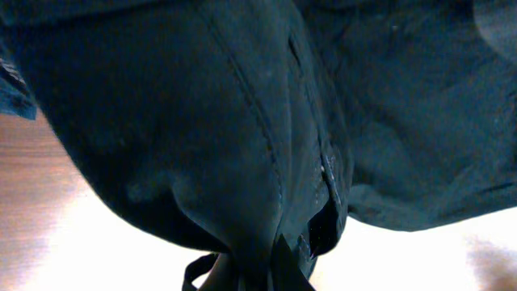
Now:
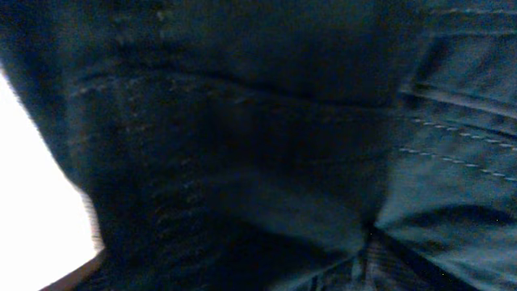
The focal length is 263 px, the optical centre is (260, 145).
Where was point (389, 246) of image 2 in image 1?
on the gripper
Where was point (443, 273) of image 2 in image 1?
on the gripper
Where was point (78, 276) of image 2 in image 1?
on the gripper
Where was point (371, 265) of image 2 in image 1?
on the gripper
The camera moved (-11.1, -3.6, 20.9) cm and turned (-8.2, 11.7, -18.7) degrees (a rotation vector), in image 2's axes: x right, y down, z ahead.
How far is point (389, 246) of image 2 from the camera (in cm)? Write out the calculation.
Same point in image 1: it moves with the camera, so can't triangulate
Depth ≈ 7.5 cm
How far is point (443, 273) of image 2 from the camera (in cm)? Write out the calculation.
Same point in image 1: it moves with the camera, so can't triangulate
Depth ≈ 6.0 cm
